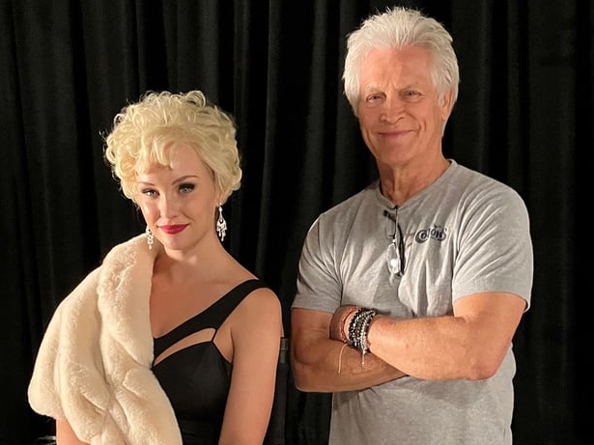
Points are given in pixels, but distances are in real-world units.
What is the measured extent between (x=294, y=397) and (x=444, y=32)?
58.4 inches

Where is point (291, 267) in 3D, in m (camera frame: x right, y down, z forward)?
(-0.02, 0.16, 2.61)

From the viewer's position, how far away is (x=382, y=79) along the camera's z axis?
1.60 m

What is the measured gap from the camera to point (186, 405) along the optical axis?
61.2 inches

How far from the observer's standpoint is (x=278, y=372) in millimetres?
1666

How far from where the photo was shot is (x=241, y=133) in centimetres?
260

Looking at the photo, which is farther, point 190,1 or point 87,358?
point 190,1

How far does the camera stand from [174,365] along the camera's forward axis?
1546 millimetres

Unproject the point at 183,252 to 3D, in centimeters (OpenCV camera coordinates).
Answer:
(-25, 7, 165)

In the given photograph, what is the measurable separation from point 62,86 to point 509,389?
76.5 inches

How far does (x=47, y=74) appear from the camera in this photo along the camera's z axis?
2.78 metres

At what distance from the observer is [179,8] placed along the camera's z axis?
8.53 ft

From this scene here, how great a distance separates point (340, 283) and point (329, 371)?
0.22 m

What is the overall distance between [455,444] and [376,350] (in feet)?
0.86

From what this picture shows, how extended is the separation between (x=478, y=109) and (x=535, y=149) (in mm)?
229

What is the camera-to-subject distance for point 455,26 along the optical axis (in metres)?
2.44

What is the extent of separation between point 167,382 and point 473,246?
689mm

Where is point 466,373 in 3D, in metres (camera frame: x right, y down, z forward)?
(0.33, 0.29, 1.44)

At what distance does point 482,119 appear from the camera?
2.42 m

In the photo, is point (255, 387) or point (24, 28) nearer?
point (255, 387)
